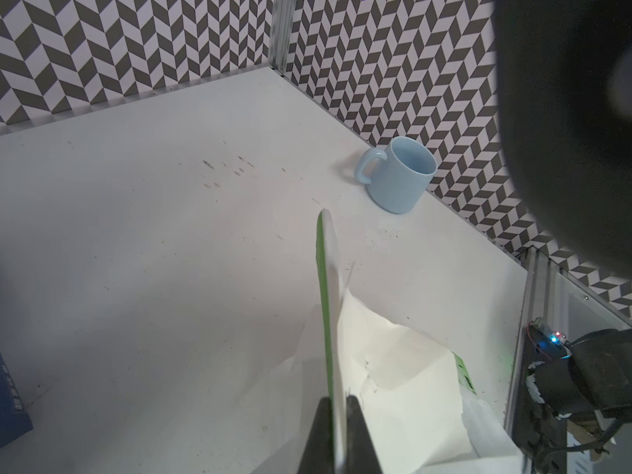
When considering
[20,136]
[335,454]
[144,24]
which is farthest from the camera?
[144,24]

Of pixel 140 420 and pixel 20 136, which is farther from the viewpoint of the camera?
pixel 20 136

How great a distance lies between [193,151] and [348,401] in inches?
17.70

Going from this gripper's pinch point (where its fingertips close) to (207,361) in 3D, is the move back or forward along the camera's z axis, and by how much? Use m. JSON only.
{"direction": "forward", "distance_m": 0.179}

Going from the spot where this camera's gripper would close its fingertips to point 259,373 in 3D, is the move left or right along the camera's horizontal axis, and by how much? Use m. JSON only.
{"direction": "left", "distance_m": 0.063}

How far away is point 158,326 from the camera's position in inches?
10.93

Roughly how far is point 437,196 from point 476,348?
345mm

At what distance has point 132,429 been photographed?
22.5cm

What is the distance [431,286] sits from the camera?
1.375ft

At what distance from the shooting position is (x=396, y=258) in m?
0.430

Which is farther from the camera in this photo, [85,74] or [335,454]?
[85,74]

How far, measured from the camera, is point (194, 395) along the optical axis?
251 mm

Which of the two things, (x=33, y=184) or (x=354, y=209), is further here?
(x=354, y=209)

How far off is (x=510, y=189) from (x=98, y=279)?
68.3 centimetres

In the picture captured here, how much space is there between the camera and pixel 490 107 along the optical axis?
48.6 centimetres

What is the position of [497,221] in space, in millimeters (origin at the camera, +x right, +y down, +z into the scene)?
(399, -31, 570)

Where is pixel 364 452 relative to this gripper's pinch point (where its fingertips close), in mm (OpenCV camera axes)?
(8, -6, -28)

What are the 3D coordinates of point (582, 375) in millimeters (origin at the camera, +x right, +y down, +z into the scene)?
(317, 154, 293)

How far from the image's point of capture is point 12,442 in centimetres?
18.7

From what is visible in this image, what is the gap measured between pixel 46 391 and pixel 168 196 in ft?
0.753

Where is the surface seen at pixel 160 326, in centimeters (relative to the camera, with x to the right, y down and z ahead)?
(-16.2, 9.0, 27.8)

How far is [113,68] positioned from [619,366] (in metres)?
0.737

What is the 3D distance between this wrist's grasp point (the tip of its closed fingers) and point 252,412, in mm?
206

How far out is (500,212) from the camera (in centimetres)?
55.9

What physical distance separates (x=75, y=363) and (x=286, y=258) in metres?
0.234

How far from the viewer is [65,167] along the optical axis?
0.359 metres

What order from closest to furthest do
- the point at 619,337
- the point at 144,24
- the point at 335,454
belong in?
the point at 335,454 → the point at 619,337 → the point at 144,24
